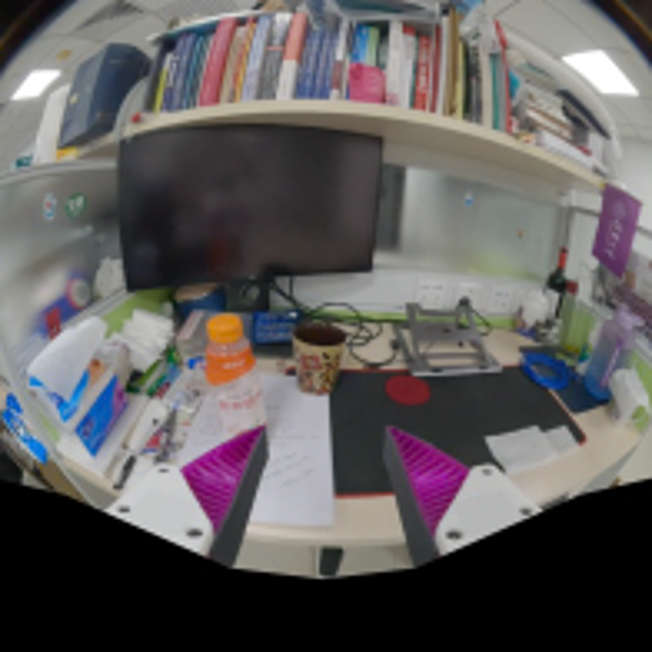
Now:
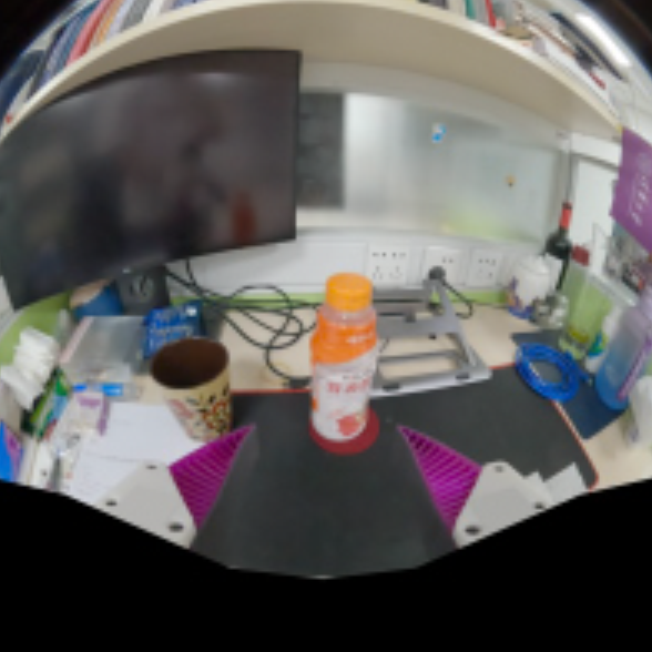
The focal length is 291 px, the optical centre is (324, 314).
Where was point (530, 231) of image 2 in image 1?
[535, 271]
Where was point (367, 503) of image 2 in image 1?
[427, 432]
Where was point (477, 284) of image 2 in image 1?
[494, 311]
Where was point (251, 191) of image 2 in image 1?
[346, 234]
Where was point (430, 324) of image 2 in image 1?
[461, 334]
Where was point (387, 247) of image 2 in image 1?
[430, 282]
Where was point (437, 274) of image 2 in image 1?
[465, 302]
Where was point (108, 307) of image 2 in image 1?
[215, 306]
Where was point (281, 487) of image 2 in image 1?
[371, 422]
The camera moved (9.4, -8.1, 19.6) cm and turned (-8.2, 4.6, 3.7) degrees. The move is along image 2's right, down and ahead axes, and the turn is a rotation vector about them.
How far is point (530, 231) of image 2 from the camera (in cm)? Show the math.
Match in image 1: (535, 271)
Lens distortion: too large to triangulate
Depth ≈ 56.2 cm
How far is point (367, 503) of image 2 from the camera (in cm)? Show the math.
Match in image 1: (427, 432)
Lens distortion: too large to triangulate
Depth ≈ 25.1 cm
